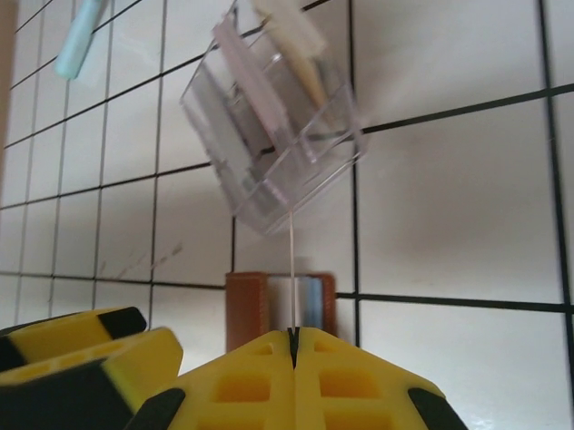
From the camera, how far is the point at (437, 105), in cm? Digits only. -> 19.7
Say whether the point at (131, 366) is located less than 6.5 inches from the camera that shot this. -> Yes.
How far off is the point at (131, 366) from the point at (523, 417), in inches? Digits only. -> 6.7
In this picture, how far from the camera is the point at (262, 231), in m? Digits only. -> 0.256
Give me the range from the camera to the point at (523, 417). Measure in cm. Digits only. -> 16.0
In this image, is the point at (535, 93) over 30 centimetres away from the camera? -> No.
